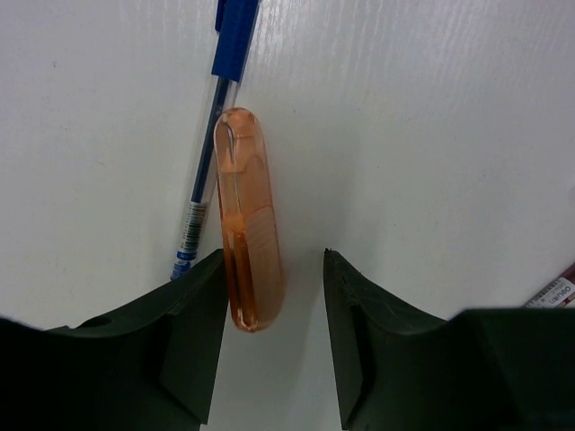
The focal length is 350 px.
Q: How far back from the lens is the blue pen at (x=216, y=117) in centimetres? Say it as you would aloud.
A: thirteen centimetres
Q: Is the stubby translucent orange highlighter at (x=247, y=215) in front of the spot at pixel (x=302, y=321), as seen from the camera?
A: yes
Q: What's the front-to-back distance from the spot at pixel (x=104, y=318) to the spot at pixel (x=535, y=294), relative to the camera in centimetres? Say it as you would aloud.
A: eight centimetres
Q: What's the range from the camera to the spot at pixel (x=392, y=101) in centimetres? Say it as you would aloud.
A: fourteen centimetres
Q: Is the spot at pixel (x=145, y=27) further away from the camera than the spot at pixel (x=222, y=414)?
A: no
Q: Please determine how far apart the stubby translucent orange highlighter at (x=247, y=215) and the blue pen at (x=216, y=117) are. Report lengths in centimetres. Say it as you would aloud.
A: four centimetres
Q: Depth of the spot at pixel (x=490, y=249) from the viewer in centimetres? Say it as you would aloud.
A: sixteen centimetres
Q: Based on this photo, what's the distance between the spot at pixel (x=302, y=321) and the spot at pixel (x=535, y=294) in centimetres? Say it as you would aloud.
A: eleven centimetres
